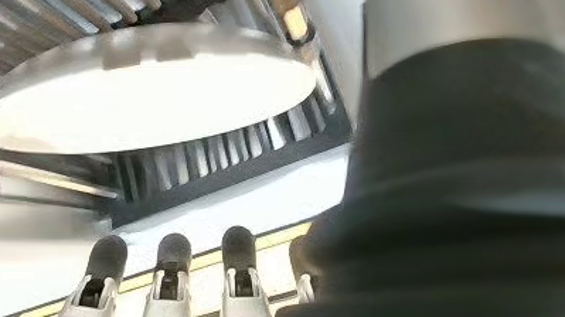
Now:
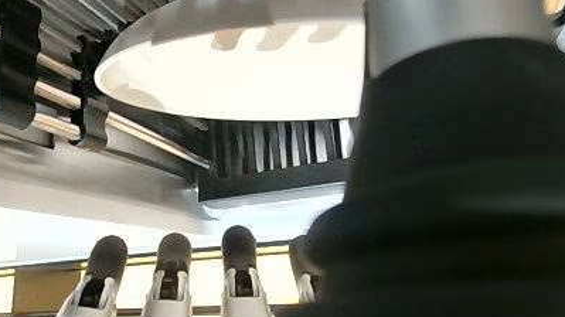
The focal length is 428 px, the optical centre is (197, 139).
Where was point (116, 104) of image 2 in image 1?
[9, 153]
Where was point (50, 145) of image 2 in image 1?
out of view
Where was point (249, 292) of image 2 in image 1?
on the gripper
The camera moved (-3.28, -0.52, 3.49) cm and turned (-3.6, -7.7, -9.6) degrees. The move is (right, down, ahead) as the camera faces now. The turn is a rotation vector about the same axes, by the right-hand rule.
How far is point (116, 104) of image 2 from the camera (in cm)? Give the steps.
Same point in image 1: (9, 153)
Lens distortion: small
Without the rotation = (9, 153) rotated by (3.6, 7.7, 9.6) degrees = (76, 101)
Shift in x = 76 - 116 = -40 px
Pixels from centre = 76 - 197 = -121 px
Depth = (focal length * move right - pixels from centre * move ahead) / shift = (428 * (-3.28) - (-121) * 3.49) / (-40) = (-1403.84 - (-422.29)) / (-40) = -981.55 / (-40) = 24.5 cm
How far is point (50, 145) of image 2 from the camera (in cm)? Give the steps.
Same point in image 1: out of view, so can't triangulate
Estimated depth ~ 22.7 cm
